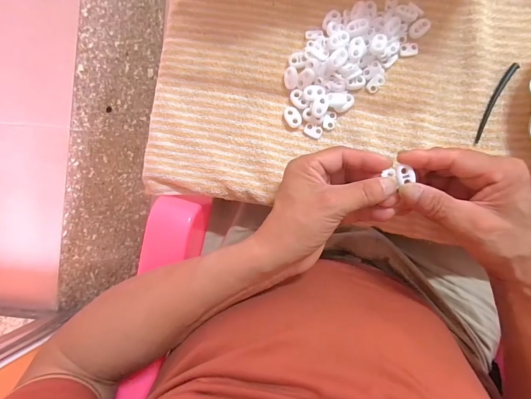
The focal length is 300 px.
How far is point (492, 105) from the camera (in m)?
0.303
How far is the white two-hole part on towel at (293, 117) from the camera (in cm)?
31.6
